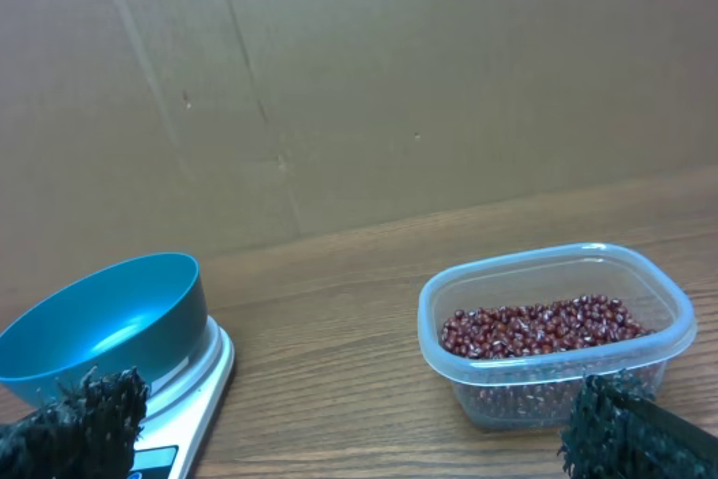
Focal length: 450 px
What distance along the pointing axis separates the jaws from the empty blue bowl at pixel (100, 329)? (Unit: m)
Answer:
About 0.27 metres.
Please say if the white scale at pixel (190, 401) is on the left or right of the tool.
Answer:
Left.
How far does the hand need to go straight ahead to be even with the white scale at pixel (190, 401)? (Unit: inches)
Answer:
About 8 inches.
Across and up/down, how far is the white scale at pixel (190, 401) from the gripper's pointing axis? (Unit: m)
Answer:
0.14 metres left; 0.20 metres down.
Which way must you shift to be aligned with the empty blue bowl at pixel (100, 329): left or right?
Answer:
Left.
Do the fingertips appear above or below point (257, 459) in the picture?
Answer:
Above.
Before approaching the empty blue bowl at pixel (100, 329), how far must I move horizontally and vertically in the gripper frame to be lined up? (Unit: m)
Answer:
0.25 metres left; 0.19 metres down.
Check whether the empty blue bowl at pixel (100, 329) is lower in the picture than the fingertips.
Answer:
No.
